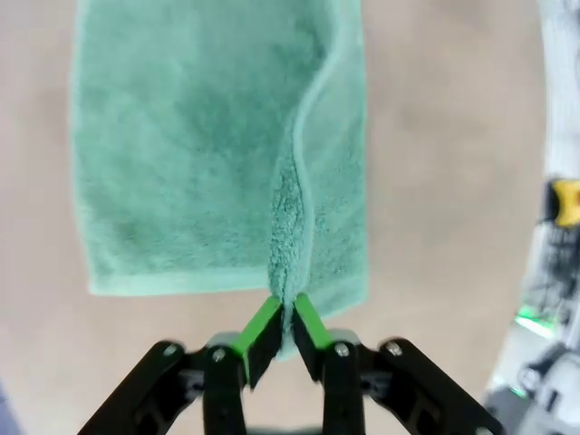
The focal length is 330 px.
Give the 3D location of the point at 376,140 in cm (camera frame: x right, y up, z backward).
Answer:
(6.7, 6.3, -24.4)

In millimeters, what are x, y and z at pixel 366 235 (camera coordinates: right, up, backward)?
(62, -10, -260)

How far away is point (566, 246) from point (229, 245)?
2.367 feet

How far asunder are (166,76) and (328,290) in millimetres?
203

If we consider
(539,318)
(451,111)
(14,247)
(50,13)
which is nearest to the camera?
(50,13)

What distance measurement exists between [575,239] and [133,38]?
0.84 metres

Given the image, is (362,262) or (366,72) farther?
(362,262)

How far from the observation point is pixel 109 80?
0.624 feet

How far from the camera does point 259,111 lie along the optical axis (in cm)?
21.8

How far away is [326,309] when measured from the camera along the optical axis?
26.6 centimetres

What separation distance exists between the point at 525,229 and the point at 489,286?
7.8 centimetres

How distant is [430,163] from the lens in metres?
0.26

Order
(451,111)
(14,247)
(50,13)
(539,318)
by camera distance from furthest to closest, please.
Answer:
(539,318), (451,111), (14,247), (50,13)

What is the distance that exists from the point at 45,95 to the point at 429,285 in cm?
36.2

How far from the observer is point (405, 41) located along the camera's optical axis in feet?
0.76

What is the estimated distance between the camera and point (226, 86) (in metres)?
0.21

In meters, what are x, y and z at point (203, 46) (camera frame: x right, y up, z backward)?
(-0.059, 0.122, -0.200)

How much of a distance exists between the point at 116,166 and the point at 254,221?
10.7 cm

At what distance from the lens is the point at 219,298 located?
245 mm

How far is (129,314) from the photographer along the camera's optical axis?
0.760ft

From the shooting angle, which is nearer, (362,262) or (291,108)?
(291,108)

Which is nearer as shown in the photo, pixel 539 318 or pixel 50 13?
pixel 50 13

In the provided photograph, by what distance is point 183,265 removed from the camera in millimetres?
232
